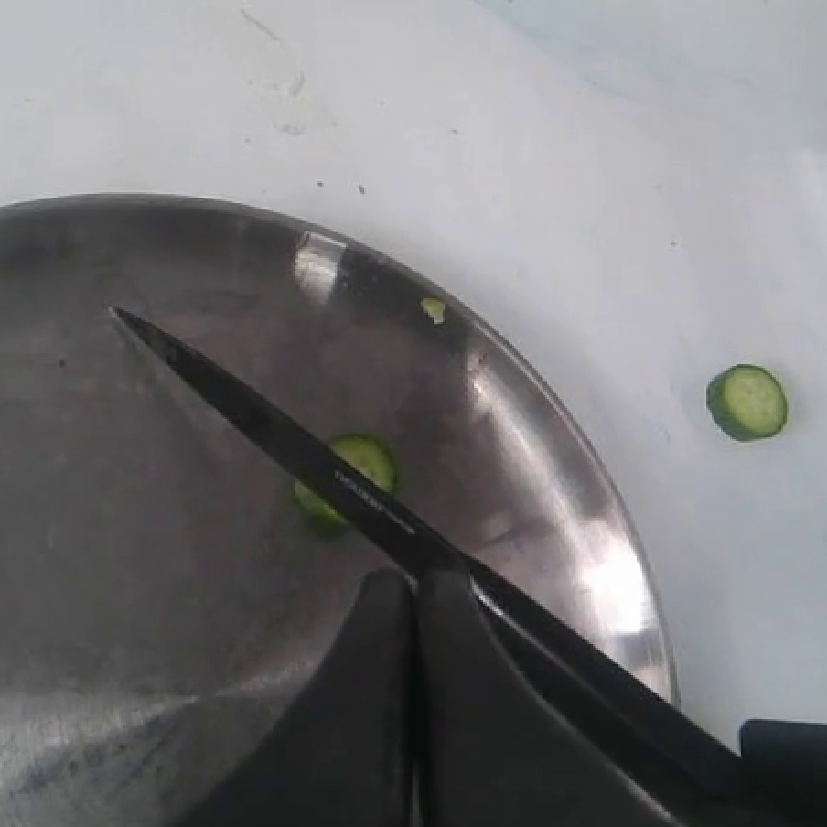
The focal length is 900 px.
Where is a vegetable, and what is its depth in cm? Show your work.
Pixel: (743, 397)
Opposite edges: (730, 368), (765, 438)
Apparent size = √((765 - 730)² + (438 - 368)²) = 78 px
True size ≈ 2.7 cm
Depth = focal length · true size / apparent size = 900 · 2.7 / 78 = 31.2 cm
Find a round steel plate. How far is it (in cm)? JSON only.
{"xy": [108, 595], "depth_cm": 22.1}
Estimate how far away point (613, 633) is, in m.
0.267
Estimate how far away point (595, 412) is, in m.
0.303
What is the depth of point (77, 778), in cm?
20.6
